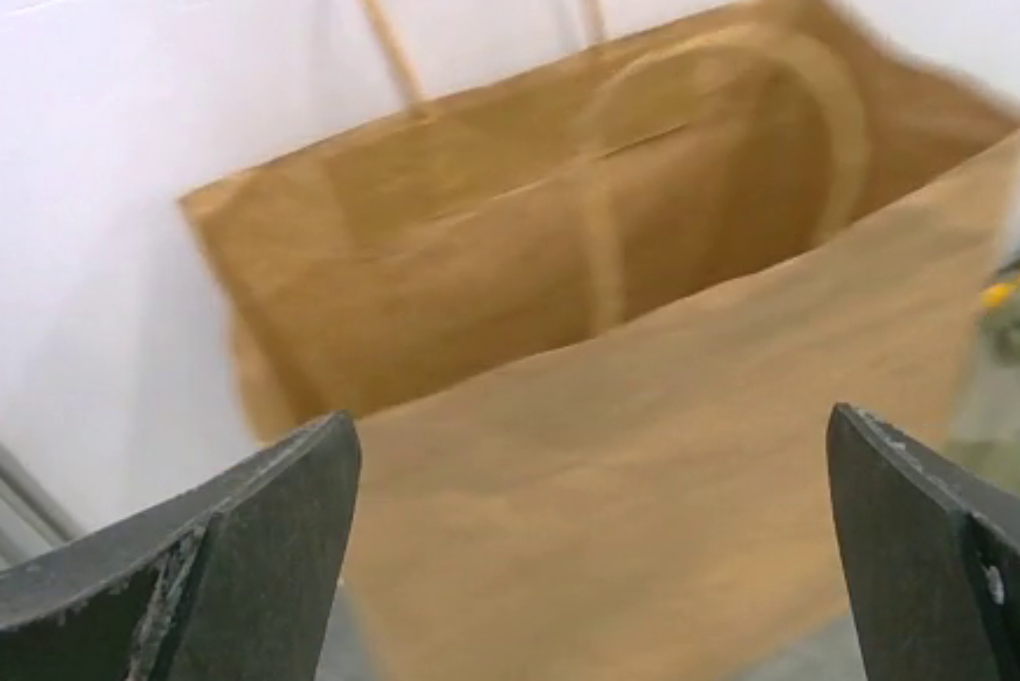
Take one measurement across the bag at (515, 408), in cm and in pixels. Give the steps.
True span: about 29.1 cm
Opposite edges: (379, 668), (727, 5)
Apparent span = sqrt((727 - 379)^2 + (668 - 5)^2) = 749 px
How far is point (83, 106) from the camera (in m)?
0.320
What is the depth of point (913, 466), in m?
0.117
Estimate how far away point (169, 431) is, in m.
0.431
